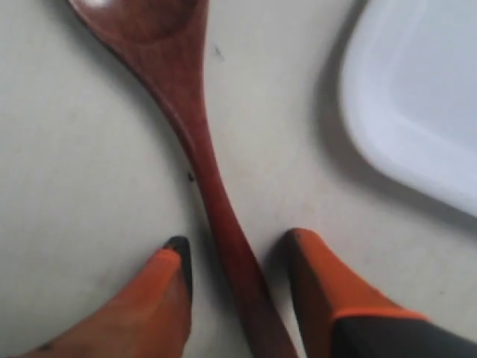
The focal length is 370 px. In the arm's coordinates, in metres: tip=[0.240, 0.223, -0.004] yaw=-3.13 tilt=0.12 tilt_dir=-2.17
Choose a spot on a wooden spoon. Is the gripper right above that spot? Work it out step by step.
Wooden spoon: pixel (156, 36)
Spot straight below the gripper: (242, 266)
Gap right in the picture ≈ -0.025 m
Gap up in the picture ≈ 0.069 m
Picture right, in the arm's axes = (cos(yaw), sin(yaw)) = (cos(-3.13), sin(-3.13)) = (-1.000, -0.012)
Picture up, in the arm's axes = (-sin(yaw), cos(yaw)) = (0.012, -1.000)
Move = gap right × picture right + gap up × picture up = -0.025 × (-1.000, -0.012) + 0.069 × (0.012, -1.000) = (0.026, -0.069) m
Goal = tip + move = (0.240, 0.223) + (0.026, -0.069) = (0.266, 0.154) m
Distance to move = √(0.026² + (-0.069)²) = 0.074 m
Lined up (within 0.02 m)? 0.074 ≥ 0.02, so no
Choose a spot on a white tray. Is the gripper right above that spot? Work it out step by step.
White tray: pixel (410, 72)
Spot straight below the gripper: (242, 266)
Gap right in the picture ≈ 0.051 m
Gap up in the picture ≈ 0.062 m
Picture right, in the arm's axes = (cos(yaw), sin(yaw)) = (cos(-3.13), sin(-3.13)) = (-1.000, -0.012)
Picture up, in the arm's axes = (-sin(yaw), cos(yaw)) = (0.012, -1.000)
Move = gap right × picture right + gap up × picture up = 0.051 × (-1.000, -0.012) + 0.062 × (0.012, -1.000) = (-0.050, -0.063) m
Goal = tip + move = (0.240, 0.223) + (-0.050, -0.063) = (0.190, 0.160) m
Distance to move = √((-0.050)² + (-0.063)²) = 0.080 m
Lined up (within 0.02 m)? 0.080 ≥ 0.02, so no
